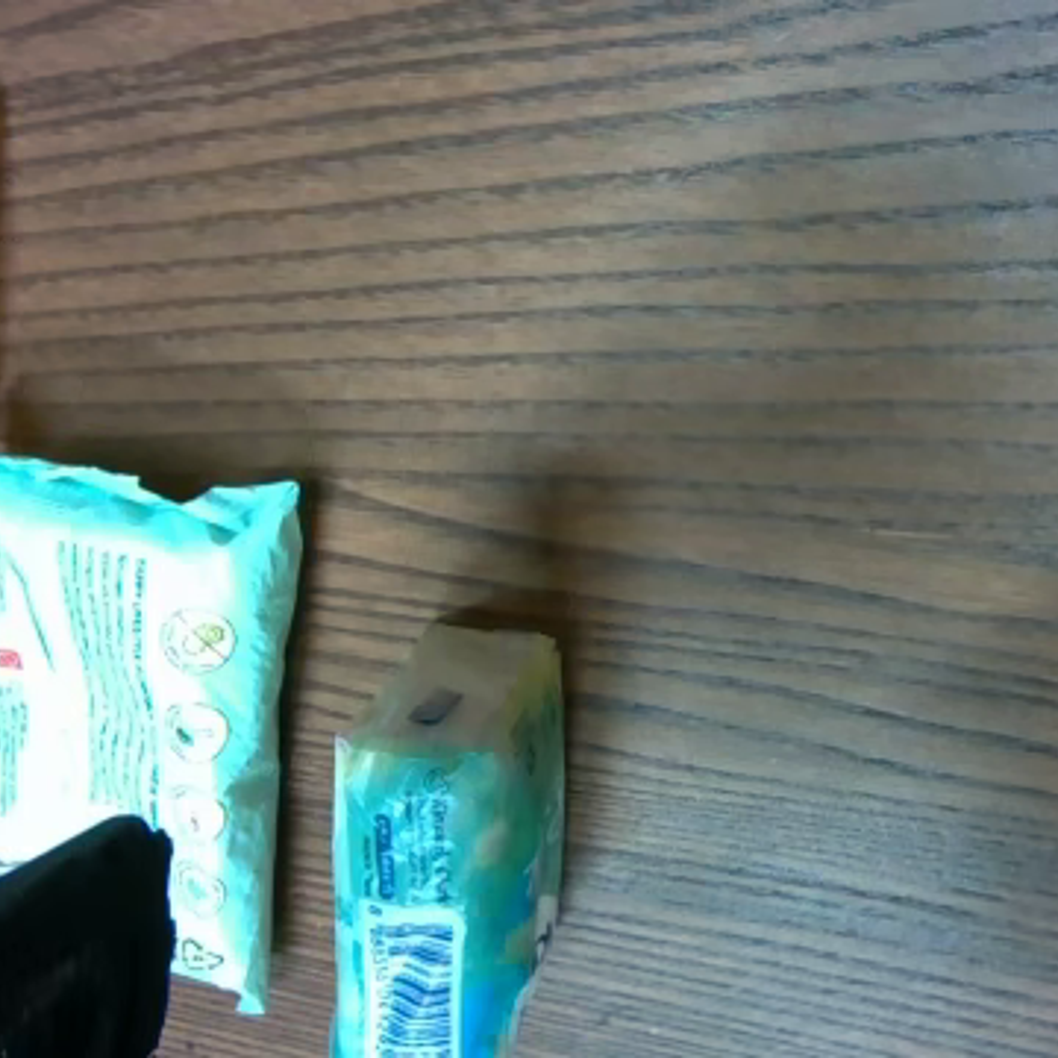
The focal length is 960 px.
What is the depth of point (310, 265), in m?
0.18
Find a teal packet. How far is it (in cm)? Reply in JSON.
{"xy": [104, 592], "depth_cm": 17.1}
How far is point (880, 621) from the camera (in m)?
0.17
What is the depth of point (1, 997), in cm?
6.8
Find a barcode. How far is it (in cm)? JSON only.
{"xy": [409, 930], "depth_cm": 14.7}
